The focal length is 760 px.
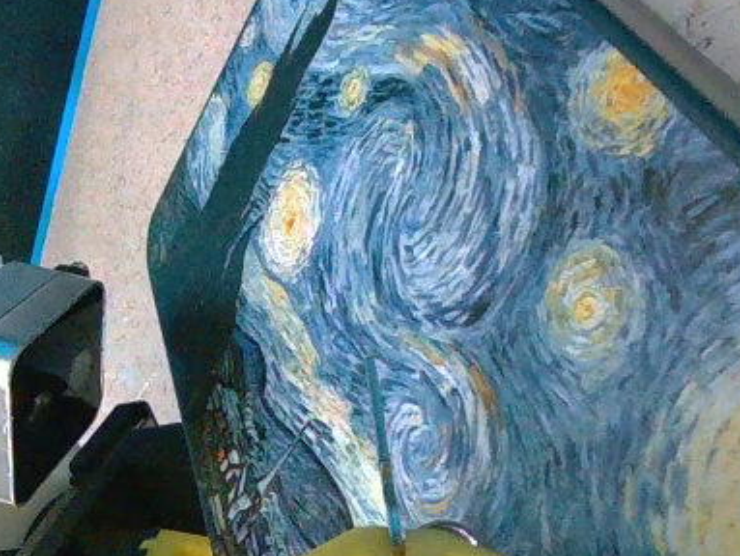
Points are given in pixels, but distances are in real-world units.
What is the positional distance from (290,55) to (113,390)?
334 millimetres

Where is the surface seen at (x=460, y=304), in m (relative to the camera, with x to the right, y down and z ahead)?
(0.013, 0.004, 0.108)

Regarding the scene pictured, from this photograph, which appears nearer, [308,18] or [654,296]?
[654,296]

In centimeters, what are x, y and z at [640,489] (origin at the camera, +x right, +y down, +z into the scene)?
(3.0, 2.3, 8.2)

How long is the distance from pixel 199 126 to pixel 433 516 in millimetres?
125

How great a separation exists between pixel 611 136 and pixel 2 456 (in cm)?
13.9

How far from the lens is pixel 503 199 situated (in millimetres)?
105

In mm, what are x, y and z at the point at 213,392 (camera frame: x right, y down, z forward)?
(-35, 26, 169)

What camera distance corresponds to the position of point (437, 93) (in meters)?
0.12

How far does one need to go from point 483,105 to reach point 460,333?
0.03 metres

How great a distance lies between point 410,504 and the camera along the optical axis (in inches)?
4.40

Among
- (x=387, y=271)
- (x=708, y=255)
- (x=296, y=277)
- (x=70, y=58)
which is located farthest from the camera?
(x=70, y=58)

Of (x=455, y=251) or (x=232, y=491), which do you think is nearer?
(x=455, y=251)

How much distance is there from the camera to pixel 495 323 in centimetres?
10.2

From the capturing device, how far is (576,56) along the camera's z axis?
0.316 feet

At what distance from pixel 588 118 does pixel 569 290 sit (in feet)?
0.07

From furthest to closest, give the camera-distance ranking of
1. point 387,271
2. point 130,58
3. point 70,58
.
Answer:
point 70,58 > point 130,58 > point 387,271

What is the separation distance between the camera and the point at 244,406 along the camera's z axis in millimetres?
157

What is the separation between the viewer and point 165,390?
0.38m

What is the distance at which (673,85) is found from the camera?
0.278 feet

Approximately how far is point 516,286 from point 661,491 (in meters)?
0.03

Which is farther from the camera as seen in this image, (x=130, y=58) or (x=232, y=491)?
(x=130, y=58)

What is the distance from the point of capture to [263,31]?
169 millimetres
